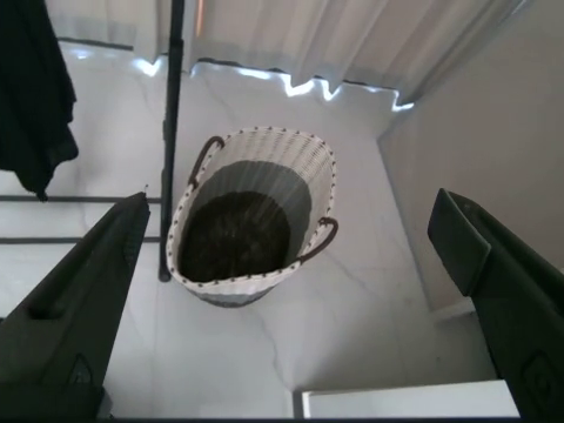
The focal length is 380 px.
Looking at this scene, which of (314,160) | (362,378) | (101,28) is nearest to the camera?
(314,160)

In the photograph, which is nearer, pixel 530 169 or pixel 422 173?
pixel 530 169

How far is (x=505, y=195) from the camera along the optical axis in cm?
119.4

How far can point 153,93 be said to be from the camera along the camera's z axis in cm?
146.7

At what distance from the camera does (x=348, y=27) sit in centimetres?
147.8

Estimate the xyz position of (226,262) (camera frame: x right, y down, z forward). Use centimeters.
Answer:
(-18.3, 17.0, 124.8)

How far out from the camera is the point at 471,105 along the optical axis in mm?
1321

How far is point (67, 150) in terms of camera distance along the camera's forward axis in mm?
865

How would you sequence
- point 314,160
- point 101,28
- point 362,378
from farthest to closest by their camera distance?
point 101,28
point 362,378
point 314,160

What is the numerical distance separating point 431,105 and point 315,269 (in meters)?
0.772

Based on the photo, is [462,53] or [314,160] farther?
[462,53]

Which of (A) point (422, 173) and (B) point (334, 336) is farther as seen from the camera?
(A) point (422, 173)

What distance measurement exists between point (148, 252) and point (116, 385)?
0.392 metres

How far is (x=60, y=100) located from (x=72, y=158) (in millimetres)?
150

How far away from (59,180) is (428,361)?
54.34 inches

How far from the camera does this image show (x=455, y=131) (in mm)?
1375

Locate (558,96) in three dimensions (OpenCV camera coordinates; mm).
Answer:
(758, -314, 1076)

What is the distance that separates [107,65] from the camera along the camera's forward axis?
145.9cm

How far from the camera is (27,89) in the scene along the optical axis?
0.671 metres

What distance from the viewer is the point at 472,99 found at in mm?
1323

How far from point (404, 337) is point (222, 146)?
0.936 meters

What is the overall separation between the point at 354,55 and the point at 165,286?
1152 mm

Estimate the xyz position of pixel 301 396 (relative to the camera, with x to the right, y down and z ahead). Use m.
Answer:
(0.055, 0.526, 1.080)
